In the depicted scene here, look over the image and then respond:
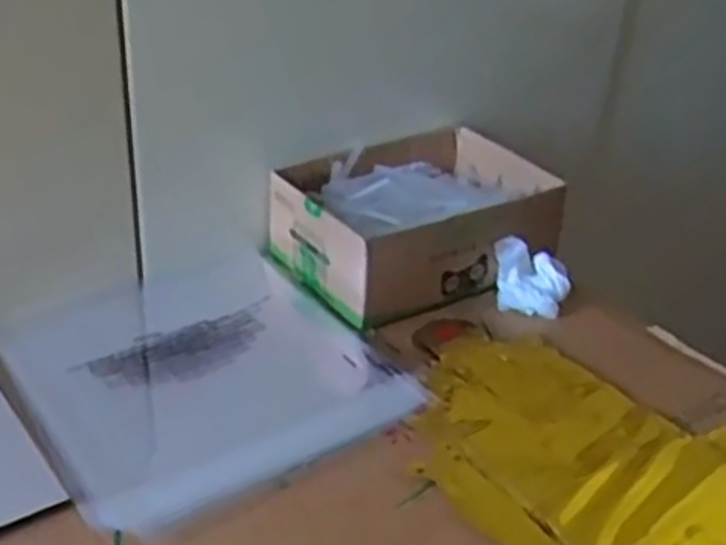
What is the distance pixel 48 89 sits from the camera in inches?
28.06

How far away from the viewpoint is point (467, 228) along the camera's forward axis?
0.676 metres

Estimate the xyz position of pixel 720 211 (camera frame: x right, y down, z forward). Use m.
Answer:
(0.479, -0.082, 1.295)

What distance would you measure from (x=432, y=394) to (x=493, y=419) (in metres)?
0.040

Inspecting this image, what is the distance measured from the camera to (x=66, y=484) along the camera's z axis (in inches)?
19.77

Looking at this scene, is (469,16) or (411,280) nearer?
(411,280)

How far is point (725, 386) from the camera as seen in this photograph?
2.083 feet

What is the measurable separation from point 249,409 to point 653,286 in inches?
36.06

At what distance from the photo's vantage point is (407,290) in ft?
2.178

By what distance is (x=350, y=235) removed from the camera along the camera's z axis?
63.2 cm

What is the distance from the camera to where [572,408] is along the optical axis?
593 millimetres

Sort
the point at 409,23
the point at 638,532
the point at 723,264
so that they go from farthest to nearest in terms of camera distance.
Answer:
1. the point at 723,264
2. the point at 409,23
3. the point at 638,532

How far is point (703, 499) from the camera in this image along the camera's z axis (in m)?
0.510

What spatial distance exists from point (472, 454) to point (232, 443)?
139 mm

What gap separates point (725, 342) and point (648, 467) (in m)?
0.927

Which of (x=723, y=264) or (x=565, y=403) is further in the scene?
(x=723, y=264)

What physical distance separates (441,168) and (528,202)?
0.378 ft

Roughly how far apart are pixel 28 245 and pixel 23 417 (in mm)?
231

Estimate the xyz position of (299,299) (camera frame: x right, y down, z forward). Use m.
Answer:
(-0.045, 0.020, 0.677)

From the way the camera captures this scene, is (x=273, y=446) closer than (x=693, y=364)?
Yes

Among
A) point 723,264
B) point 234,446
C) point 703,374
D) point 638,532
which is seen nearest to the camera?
point 638,532

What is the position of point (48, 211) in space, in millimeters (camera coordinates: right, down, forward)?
(-248, -48, 736)

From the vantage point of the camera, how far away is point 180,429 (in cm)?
55.1
